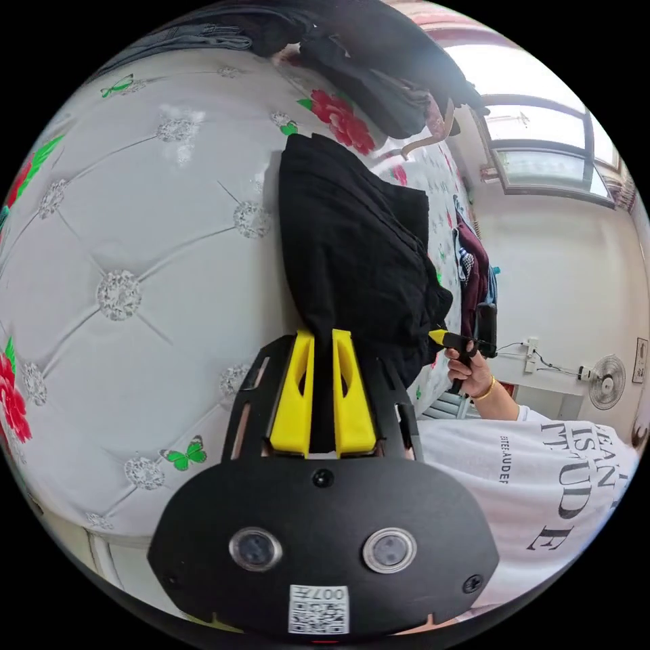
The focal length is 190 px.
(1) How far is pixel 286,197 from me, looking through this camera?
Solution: About 14.1 centimeters.
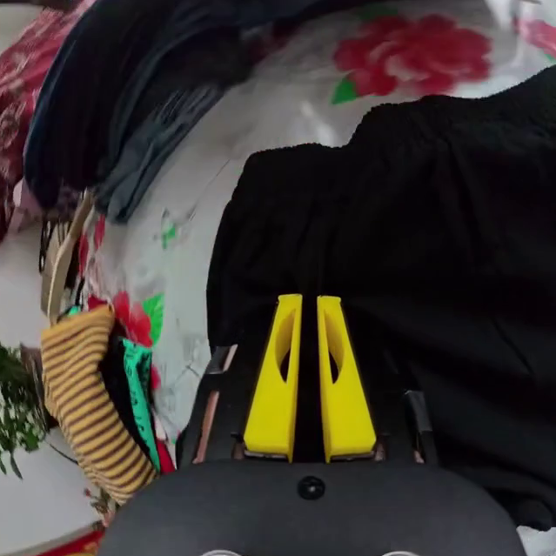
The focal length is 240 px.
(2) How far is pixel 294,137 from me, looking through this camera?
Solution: About 23.5 centimeters.
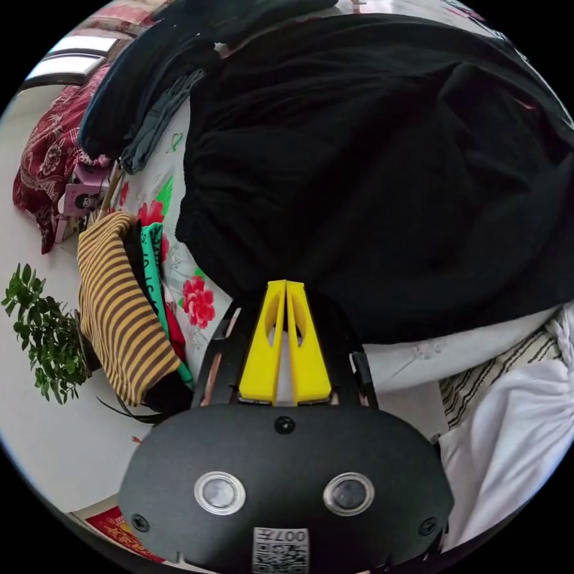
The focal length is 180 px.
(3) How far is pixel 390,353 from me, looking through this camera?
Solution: About 16.5 centimeters.
